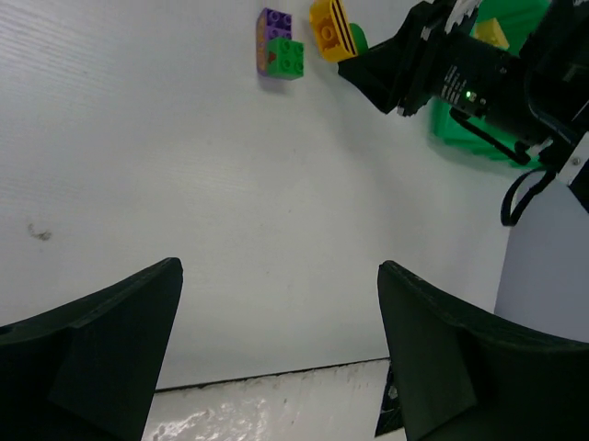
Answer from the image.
Seen from the camera, the surface at (x=302, y=129) lies further off than the surface at (x=575, y=182) by about 14 cm.
The front-to-back separation from the surface at (x=398, y=290) back to the surface at (x=326, y=334) is 34 cm.
From the viewpoint of this photo, the surface at (x=326, y=295) is 45 cm away.
When the surface at (x=458, y=214) and the surface at (x=430, y=390) are compared by camera distance, the farther is the surface at (x=458, y=214).
The real-world distance between the surface at (x=398, y=290) and the surface at (x=326, y=334) is approximately 36 cm.
